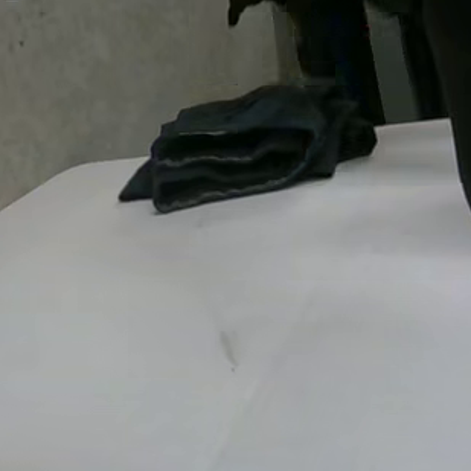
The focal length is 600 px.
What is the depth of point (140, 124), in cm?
117.1
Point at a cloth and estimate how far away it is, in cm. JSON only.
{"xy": [269, 139], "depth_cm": 61.2}
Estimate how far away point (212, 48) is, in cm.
142.6
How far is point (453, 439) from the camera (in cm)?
27.7
